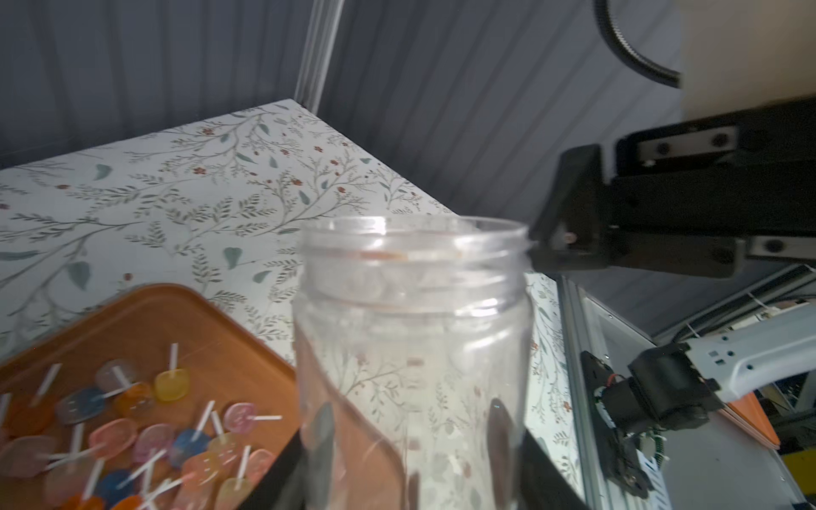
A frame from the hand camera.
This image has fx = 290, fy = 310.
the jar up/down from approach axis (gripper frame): 4.6 cm up
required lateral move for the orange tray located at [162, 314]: left
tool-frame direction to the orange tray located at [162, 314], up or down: down
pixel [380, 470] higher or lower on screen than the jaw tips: lower
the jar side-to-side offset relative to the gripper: 0.5 cm right
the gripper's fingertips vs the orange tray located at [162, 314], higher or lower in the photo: lower
